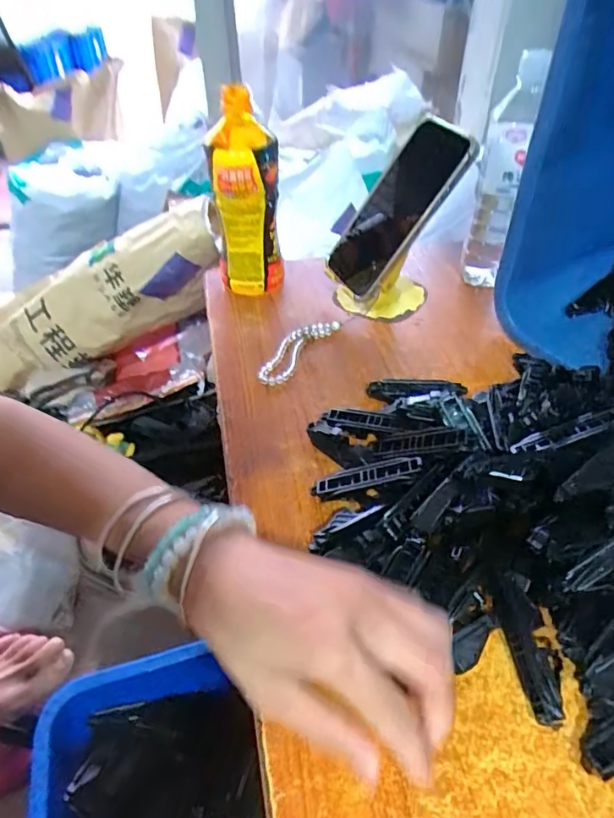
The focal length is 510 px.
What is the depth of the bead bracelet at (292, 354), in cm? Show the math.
Opposite edges: (267, 386), (334, 320)
True size ≈ 8.9 cm
Apparent size = √((334 - 267)² + (386 - 320)²) = 94 px
Depth = focal length · true size / apparent size = 510 · 8.9 / 94 = 48.3 cm
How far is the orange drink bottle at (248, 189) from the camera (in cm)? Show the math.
Opposite edges: (237, 83), (247, 296)
True size ≈ 21.6 cm
Apparent size = √((247 - 237)² + (296 - 83)²) = 213 px
Depth = focal length · true size / apparent size = 510 · 21.6 / 213 = 51.7 cm
